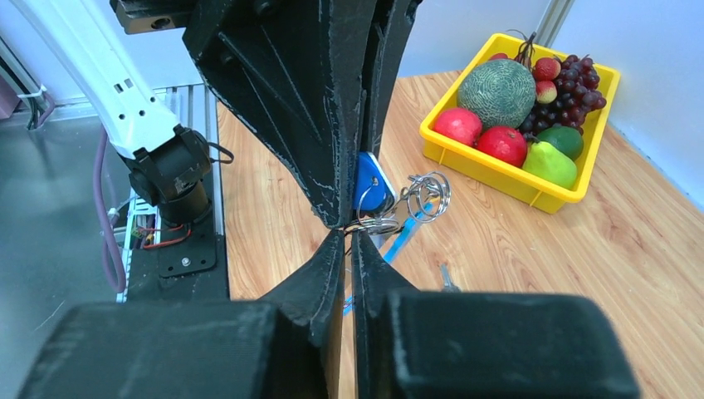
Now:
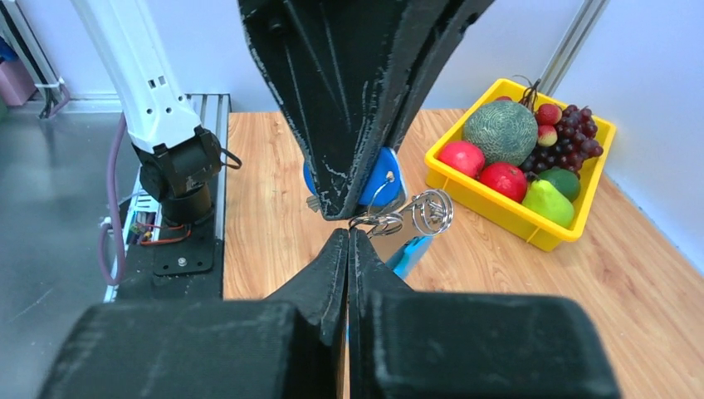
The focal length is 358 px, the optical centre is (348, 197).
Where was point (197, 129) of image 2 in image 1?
[176, 128]
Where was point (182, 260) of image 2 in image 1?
[185, 260]
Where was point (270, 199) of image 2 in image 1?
[266, 188]
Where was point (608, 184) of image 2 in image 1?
[614, 136]
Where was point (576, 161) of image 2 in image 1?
[578, 116]
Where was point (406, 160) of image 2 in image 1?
[401, 133]
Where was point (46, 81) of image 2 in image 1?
[28, 91]
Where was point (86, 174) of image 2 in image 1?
[82, 182]
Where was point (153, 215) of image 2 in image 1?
[152, 217]
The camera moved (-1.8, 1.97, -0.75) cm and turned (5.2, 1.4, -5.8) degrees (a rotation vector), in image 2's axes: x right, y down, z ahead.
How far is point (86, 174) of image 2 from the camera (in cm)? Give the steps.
In image 1: (82, 182)
Lens distortion: small
Corrected for the turn = (82, 182) rotated by (-5.2, -1.4, 5.8) degrees = (70, 187)
Shift in x = 70 - 86 = -16 px
Pixels from centre = 70 - 348 = -278 px
Depth = (focal length × move right - pixels from centre × move ahead) / shift = (358 × (-1.8) - (-278) × (-0.75)) / (-16) = (-644.4 - 208.5) / (-16) = -852.9 / (-16) = 53.3 cm
